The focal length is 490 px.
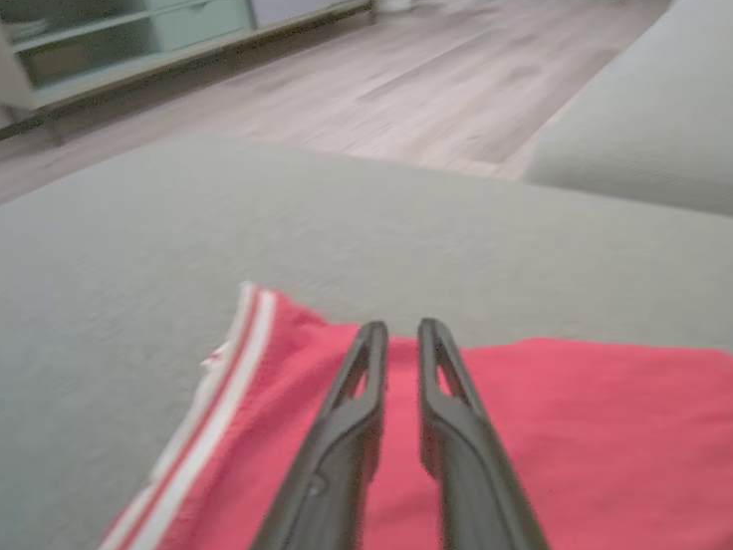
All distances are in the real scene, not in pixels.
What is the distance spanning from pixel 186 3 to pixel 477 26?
1.46m

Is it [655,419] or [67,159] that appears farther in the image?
[67,159]

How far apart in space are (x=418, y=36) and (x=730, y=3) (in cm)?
190.5

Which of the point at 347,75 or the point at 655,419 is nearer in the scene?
the point at 655,419

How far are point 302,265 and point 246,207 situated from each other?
110 millimetres

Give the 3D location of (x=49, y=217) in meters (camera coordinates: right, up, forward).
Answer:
(-0.280, 0.050, 0.449)

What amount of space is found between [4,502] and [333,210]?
10.10 inches

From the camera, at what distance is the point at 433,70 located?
6.684ft

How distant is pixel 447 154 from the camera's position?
1.37m

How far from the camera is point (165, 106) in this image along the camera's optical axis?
208.9cm

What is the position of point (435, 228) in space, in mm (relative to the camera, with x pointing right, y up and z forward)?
(47, 31, 333)

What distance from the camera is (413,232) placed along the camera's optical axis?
1.087ft

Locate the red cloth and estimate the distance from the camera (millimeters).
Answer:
(634, 437), 149 millimeters

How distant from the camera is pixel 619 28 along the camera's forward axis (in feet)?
7.54

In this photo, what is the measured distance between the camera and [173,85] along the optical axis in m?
2.35

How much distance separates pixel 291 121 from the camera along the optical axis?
174.5cm

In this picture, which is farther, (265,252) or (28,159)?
(28,159)

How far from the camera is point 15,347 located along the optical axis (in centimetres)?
30.1
